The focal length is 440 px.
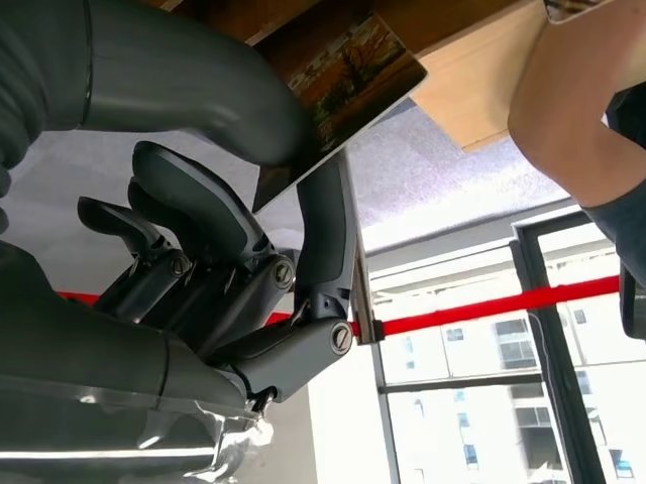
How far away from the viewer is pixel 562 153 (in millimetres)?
363

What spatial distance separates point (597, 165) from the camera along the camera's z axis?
36.7 centimetres

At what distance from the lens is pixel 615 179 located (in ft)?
1.22

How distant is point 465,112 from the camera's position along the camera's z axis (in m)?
0.39

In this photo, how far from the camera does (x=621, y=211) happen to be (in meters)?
0.39

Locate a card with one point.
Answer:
(348,75)

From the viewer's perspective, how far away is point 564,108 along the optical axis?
0.34 meters

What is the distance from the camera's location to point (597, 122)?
1.141ft
